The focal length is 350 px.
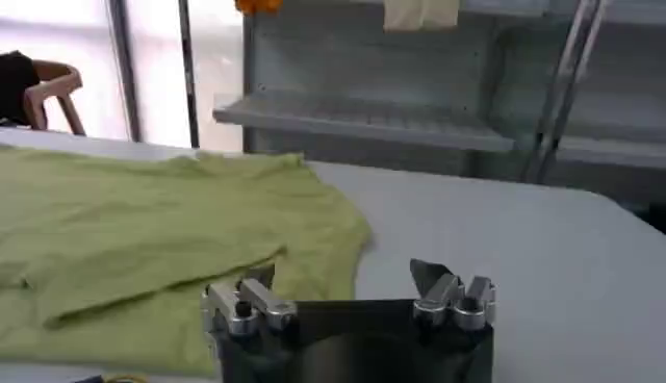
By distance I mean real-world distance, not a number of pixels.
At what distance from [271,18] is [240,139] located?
0.61m

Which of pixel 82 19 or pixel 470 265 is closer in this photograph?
pixel 470 265

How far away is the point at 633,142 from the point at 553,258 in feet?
3.71

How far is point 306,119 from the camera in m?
1.03

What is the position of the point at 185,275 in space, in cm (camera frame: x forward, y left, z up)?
(25.8, 11.4, -5.8)

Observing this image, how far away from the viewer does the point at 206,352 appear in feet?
0.65

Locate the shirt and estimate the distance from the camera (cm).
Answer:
(157, 244), 28.9 cm

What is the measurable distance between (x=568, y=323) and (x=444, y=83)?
120.2 centimetres

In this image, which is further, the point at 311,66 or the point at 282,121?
the point at 311,66

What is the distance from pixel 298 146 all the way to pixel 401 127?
0.53 m

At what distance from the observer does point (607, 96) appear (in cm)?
122.7

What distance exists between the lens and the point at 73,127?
143.5 cm

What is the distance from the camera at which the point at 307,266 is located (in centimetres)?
27.7

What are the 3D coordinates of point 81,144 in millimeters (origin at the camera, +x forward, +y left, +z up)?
(511, 382, 81)

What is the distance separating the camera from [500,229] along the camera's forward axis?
367mm

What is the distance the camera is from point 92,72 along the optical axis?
5.600ft

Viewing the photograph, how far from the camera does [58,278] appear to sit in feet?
0.80

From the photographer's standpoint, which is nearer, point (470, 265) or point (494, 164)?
point (470, 265)
